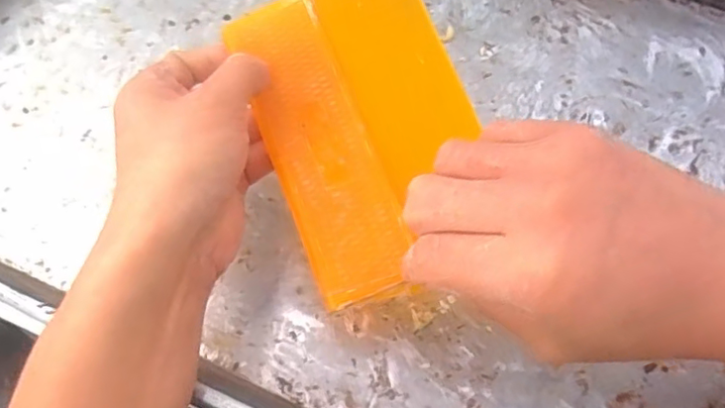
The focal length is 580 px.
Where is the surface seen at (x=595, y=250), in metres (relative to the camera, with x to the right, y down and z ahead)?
(0.082, 0.016, 0.210)

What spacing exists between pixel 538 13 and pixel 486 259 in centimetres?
28.4

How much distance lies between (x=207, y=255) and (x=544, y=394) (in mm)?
190

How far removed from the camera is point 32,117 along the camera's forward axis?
0.396 meters

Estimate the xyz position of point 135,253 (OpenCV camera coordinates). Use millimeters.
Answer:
(-92, 20, 234)

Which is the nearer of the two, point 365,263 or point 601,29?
point 365,263

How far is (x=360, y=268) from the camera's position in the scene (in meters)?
0.294

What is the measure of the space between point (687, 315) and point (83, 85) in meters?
0.389

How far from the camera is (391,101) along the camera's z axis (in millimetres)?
314

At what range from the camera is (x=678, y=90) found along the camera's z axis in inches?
15.97

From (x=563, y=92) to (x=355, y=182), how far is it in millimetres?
186

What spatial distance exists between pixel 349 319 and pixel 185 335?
10.3 cm

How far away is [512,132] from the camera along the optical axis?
9.99 inches

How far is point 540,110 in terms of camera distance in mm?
398

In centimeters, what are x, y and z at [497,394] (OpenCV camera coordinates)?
(7.1, 10.1, 31.7)

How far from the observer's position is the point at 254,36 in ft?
1.032

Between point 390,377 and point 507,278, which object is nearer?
point 507,278

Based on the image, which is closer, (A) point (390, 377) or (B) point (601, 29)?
(A) point (390, 377)

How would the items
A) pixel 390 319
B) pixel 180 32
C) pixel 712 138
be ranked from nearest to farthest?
pixel 390 319, pixel 712 138, pixel 180 32

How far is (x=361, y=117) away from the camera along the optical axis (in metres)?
0.312

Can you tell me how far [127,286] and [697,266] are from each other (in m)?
0.218

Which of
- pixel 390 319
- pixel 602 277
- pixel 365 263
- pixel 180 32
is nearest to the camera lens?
pixel 602 277

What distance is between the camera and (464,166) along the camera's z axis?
0.813ft
